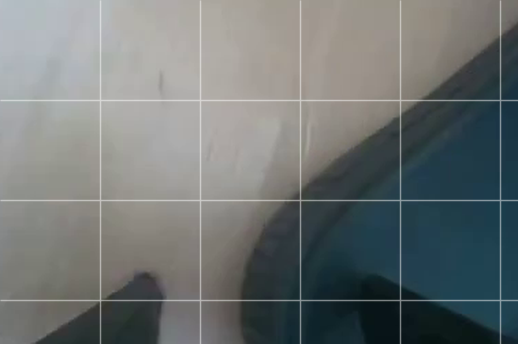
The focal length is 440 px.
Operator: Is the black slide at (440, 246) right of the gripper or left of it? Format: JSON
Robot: {"estimate": "right"}
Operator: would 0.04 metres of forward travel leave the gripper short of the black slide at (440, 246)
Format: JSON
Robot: {"estimate": false}
